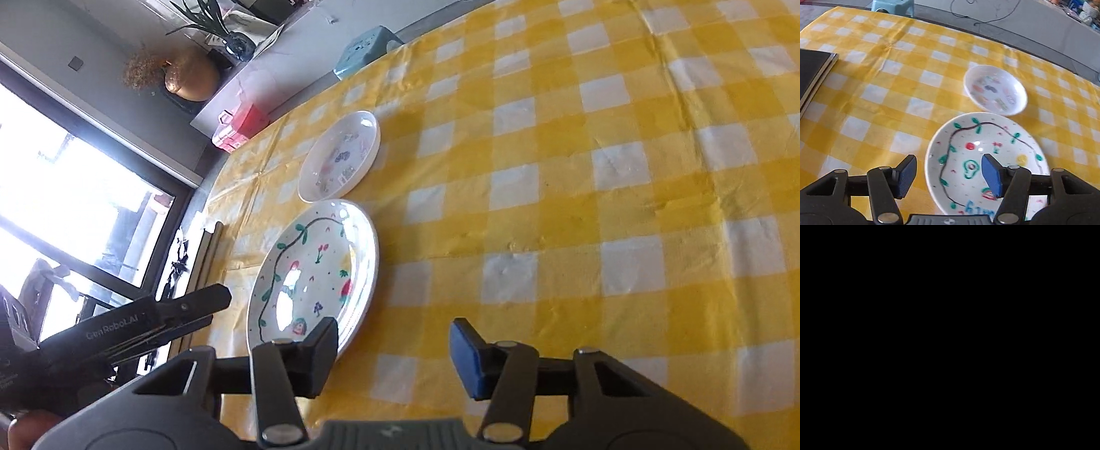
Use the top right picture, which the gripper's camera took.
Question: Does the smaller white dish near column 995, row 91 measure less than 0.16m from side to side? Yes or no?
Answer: yes

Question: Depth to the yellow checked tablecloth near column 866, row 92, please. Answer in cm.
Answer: Looks like 24.5cm.

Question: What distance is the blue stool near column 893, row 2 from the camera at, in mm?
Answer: Roughly 960mm from the viewpoint.

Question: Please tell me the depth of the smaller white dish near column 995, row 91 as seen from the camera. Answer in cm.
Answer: Close to 29.7cm.

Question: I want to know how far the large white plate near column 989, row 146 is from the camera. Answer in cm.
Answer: It's about 23.0cm away.

